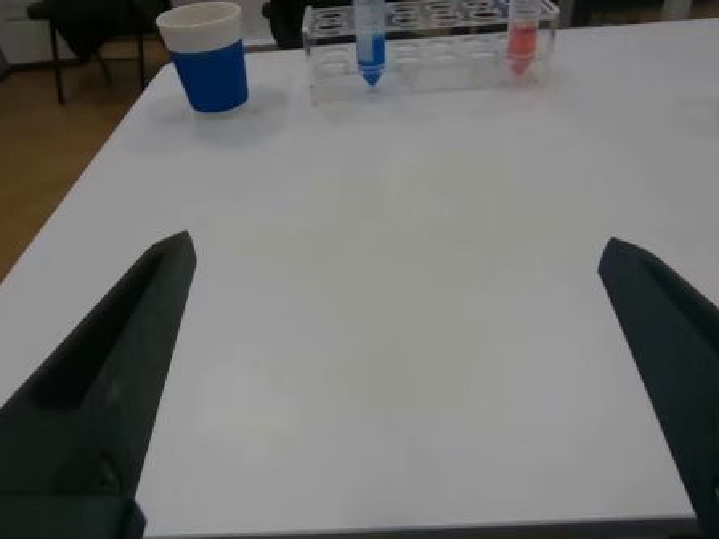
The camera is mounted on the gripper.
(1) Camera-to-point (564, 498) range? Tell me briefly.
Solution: 22.1 cm.
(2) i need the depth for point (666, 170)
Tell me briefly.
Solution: It's roughly 39.5 cm from the lens.
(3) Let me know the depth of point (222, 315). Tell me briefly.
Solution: Depth: 31.2 cm.
